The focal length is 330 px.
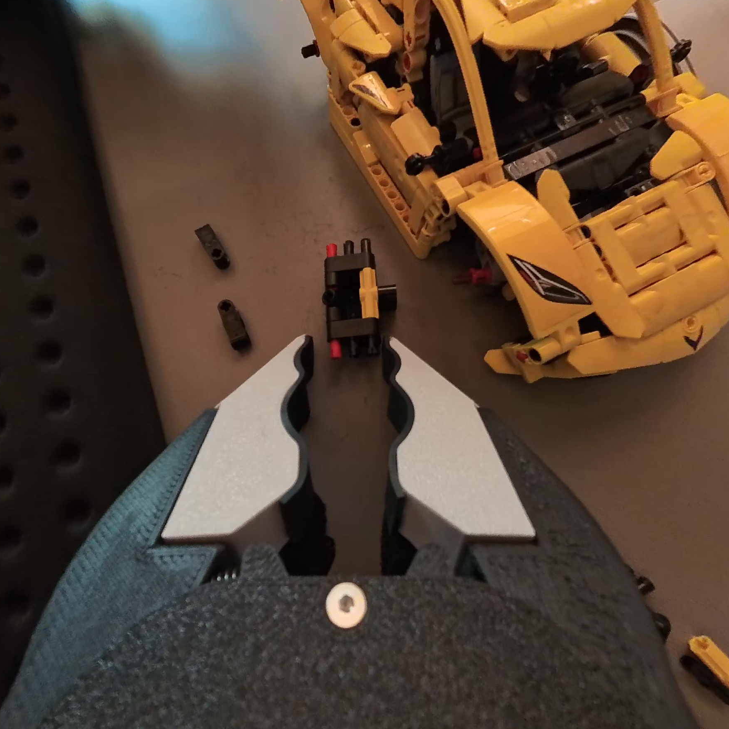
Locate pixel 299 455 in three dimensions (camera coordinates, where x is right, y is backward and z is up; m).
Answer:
(-0.016, -0.078, -0.022)

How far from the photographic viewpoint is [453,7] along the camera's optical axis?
0.390 ft

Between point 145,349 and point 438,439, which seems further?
point 145,349

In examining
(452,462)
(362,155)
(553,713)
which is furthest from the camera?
(362,155)

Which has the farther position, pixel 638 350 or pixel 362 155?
pixel 362 155

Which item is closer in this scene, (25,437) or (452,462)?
(452,462)

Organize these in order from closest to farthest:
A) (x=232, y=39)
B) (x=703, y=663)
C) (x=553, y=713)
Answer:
(x=553, y=713) → (x=703, y=663) → (x=232, y=39)

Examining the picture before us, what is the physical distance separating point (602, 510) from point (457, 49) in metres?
0.18

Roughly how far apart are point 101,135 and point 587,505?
1.010 ft

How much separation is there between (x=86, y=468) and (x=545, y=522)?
149 millimetres

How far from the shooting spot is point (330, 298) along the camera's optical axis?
15.2 cm

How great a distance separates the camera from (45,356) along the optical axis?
131 mm

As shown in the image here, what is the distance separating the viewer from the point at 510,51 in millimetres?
119

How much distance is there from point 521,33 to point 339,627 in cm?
17.0

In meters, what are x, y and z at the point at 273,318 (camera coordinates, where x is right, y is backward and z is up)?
(-0.044, -0.158, 0.022)

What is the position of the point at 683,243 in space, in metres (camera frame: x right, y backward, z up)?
(0.118, -0.131, 0.045)

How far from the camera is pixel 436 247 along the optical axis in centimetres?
17.1

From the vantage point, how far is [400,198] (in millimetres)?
169

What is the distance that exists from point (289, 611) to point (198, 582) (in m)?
0.02

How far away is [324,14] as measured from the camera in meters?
0.15

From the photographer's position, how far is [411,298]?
0.16m

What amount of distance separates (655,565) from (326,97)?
0.28m

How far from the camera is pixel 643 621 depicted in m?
0.05
